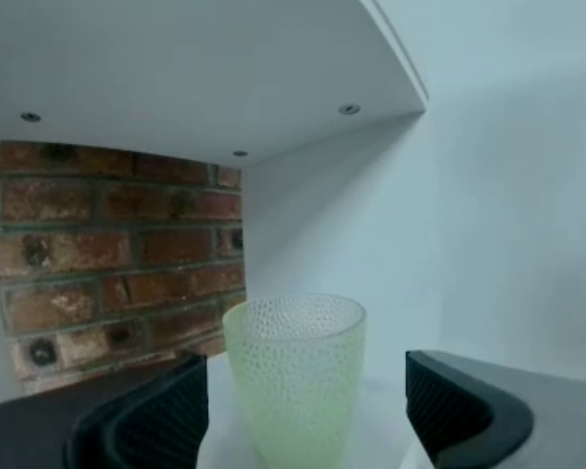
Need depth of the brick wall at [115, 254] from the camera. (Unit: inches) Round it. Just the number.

10

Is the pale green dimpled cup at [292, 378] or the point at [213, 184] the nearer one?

pale green dimpled cup at [292, 378]

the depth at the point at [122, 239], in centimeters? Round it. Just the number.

26

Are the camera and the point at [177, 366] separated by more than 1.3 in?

Yep.

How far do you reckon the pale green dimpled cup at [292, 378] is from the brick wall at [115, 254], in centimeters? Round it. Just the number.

28

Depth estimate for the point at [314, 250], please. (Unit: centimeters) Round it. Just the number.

22

